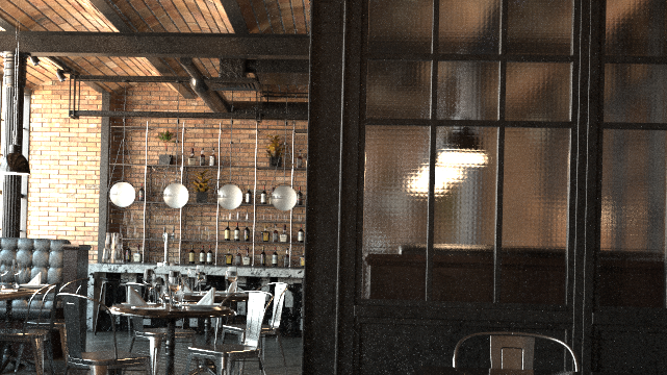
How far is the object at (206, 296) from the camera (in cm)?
625.1
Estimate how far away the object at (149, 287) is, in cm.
630.5
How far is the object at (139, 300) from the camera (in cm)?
611.5
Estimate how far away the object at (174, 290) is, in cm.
601.4
